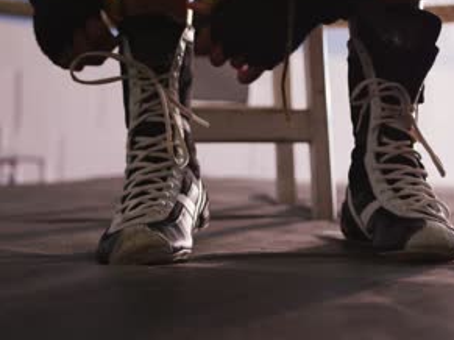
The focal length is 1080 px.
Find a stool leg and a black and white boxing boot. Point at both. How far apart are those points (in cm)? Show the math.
Stool leg: pixel (320, 128), depth ≈ 164.5 cm
Black and white boxing boot: pixel (393, 138), depth ≈ 117.4 cm
Difference in the image plane ≈ 5.6 cm
Depth difference = 164.5 - 117.4 = 47.1 cm
Distance = sqrt(difference in the image plane^2 + depth difference^2) = sqrt(5.6^2 + 47.1^2) = 47.4 cm
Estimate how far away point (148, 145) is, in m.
1.146
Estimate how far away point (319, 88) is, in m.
1.640
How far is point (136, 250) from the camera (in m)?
1.065
